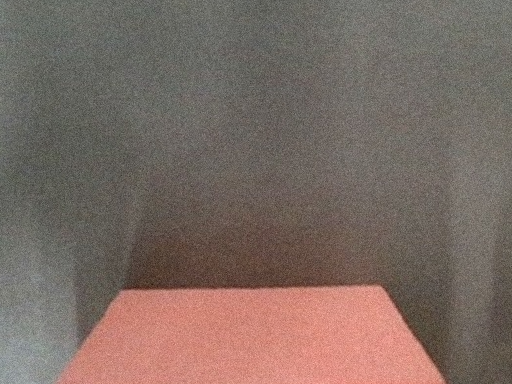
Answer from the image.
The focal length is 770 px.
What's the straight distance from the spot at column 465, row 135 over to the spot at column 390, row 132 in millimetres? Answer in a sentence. From the spot at column 465, row 135 to the spot at column 390, row 132 it is 17 millimetres.
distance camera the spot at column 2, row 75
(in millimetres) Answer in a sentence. Along the camera's viewing axis, the spot at column 2, row 75 is 168 millimetres out.
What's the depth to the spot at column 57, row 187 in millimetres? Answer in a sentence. The camera sees the spot at column 57, row 187 at a depth of 171 millimetres.
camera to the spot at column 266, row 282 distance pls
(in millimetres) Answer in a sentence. The spot at column 266, row 282 sits 173 millimetres from the camera.
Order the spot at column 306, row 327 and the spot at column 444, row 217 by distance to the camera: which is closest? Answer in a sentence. Comparing the spot at column 306, row 327 with the spot at column 444, row 217, the nearer to the camera is the spot at column 306, row 327.
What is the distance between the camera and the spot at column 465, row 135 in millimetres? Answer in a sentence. The image puts the spot at column 465, row 135 at a depth of 167 millimetres.
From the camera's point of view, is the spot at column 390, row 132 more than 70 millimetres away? Yes
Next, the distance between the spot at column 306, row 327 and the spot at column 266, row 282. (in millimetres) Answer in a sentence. distance from the spot at column 306, row 327 to the spot at column 266, row 282 is roughly 33 millimetres
